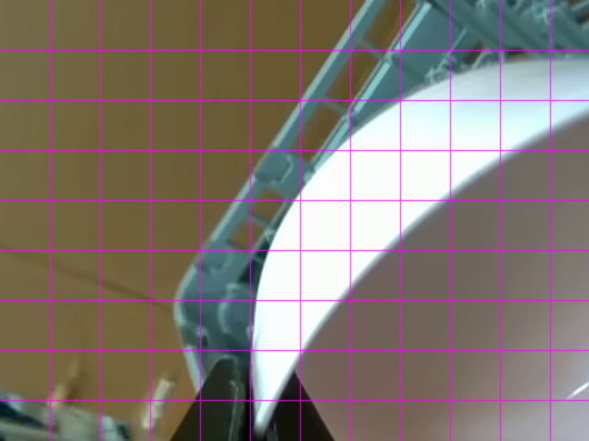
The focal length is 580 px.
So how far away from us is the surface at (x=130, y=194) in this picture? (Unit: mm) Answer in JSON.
{"result_mm": 550}
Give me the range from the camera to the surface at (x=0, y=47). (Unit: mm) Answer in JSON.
{"result_mm": 454}
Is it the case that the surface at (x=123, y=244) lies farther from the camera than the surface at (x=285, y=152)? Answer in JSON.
{"result": true}
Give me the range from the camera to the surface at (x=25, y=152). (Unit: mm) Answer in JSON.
{"result_mm": 496}
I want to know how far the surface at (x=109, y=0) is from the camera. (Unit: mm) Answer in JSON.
{"result_mm": 469}
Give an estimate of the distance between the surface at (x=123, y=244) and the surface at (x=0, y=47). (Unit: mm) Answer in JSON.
{"result_mm": 215}
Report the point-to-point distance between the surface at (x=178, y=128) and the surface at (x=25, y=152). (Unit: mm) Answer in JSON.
{"result_mm": 139}
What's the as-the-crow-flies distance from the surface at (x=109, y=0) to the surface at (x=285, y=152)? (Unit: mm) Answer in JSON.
{"result_mm": 198}
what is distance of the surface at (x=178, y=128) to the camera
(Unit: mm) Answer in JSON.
{"result_mm": 540}
